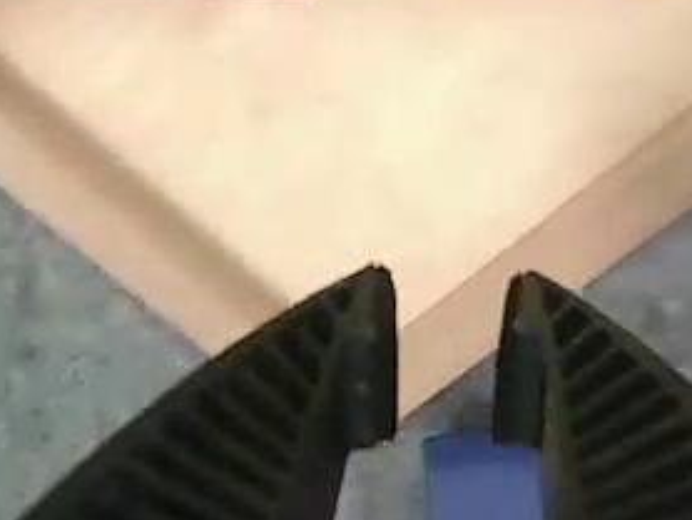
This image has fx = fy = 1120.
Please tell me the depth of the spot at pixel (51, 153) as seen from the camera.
17.4 cm
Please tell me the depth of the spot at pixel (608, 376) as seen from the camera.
11.1 cm
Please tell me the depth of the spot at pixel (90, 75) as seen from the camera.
17.5 cm
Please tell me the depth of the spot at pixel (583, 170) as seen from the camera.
17.4 cm
